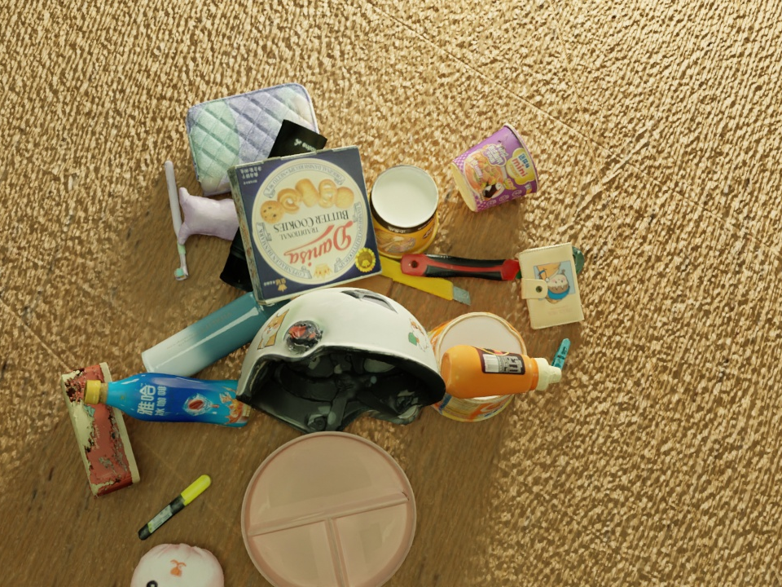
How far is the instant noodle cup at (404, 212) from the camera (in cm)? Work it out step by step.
Opposite edges: (399, 164), (399, 258)
True size ≈ 13.3 cm
Size in pixels = 258 − 164 = 94 px
Focal length ≈ 750 px
Distance from the camera = focal length × true size / size in pixels = 750 × 13.3 / 94 = 106.1 cm
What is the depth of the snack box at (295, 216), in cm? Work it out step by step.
Opposite edges: (292, 154), (318, 288)
True size ≈ 18.2 cm
Size in pixels = √((318 − 292)² + (288 − 154)²) = 136 px
Distance from the camera = focal length × true size / size in pixels = 750 × 18.2 / 136 = 100.4 cm
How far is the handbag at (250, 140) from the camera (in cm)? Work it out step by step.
Opposite edges: (190, 153), (317, 124)
True size ≈ 19.4 cm
Size in pixels = √((317 − 190)² + (153 − 124)²) = 130 px
Distance from the camera = focal length × true size / size in pixels = 750 × 19.4 / 130 = 111.9 cm
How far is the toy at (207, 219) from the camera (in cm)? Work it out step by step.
Opposite edges: (180, 225), (238, 225)
True size ≈ 8.5 cm
Size in pixels = 238 − 180 = 58 px
Distance from the camera = focal length × true size / size in pixels = 750 × 8.5 / 58 = 109.9 cm
